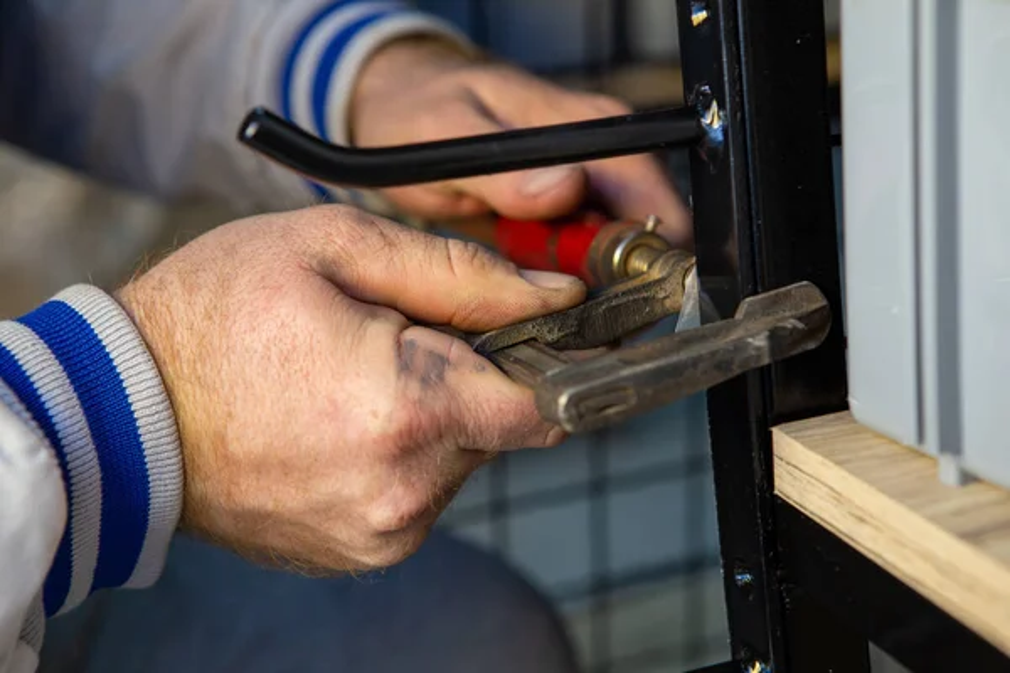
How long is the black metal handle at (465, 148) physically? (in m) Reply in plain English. 0.124 m.
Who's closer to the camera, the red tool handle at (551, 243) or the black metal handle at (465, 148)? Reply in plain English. I'd say the black metal handle.
